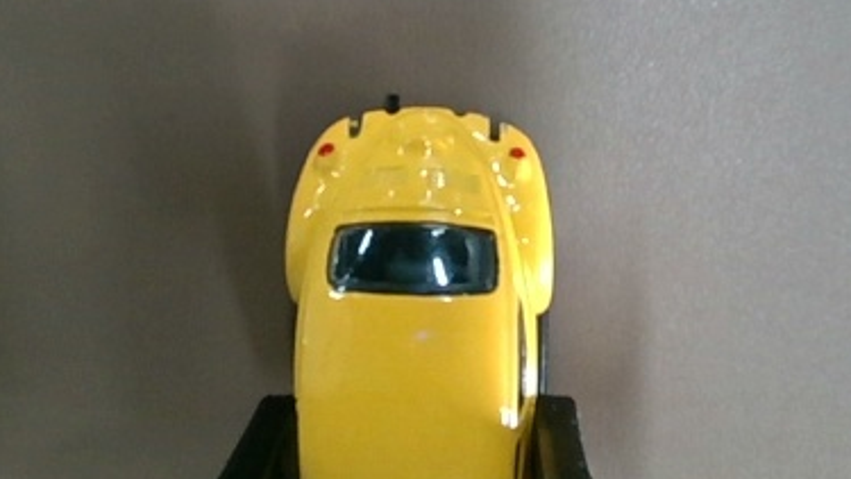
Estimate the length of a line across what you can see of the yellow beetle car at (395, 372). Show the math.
Real span ≈ 3.7 cm
Edge pixels: (296, 372), (538, 372)
Apparent span = 538 - 296 = 242 px
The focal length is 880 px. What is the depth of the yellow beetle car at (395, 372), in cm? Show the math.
Distance = focal length × real span / apparent span = 880 × 3.7 / 242 = 13.5 cm
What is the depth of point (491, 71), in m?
0.159
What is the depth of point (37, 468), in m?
0.170
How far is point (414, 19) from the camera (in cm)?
15.8
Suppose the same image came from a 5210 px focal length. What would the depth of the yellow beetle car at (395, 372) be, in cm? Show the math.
Distance = focal length × real span / apparent span = 5210 × 3.7 / 242 = 79.7 cm
